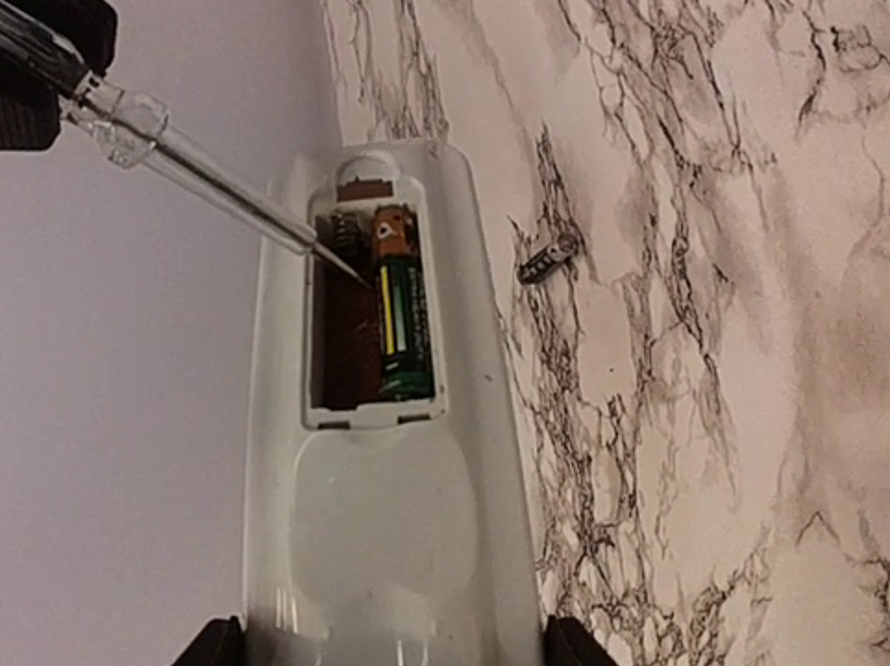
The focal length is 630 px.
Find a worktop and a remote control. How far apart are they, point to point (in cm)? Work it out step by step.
Worktop: at (748, 424), depth ≈ 18.1 cm
Remote control: at (383, 481), depth ≈ 9.8 cm
Difference across the image ≈ 12.0 cm
Depth difference = 18.1 - 9.8 = 8.3 cm
Distance = √(difference across the image² + depth difference²) = √(12.0² + 8.3²) = 14.6 cm
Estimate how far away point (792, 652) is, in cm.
16.4
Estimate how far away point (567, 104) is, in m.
0.244
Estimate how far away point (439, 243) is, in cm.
12.4
